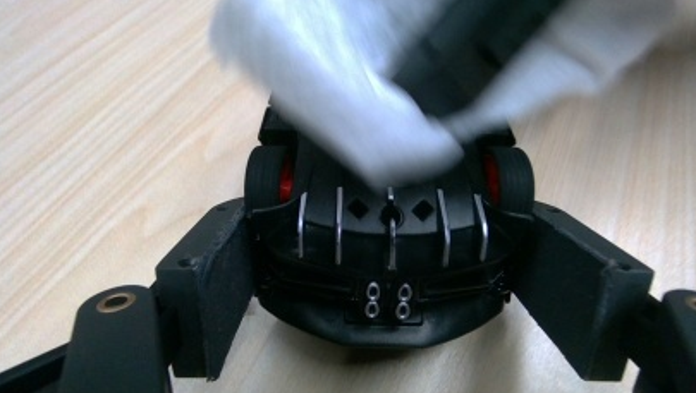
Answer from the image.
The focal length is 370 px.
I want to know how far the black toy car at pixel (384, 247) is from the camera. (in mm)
73

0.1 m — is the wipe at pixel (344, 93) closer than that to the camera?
yes

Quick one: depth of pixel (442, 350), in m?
0.102

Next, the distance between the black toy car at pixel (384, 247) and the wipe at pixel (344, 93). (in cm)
3.0

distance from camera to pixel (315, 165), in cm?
8.0

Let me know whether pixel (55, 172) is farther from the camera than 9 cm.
yes

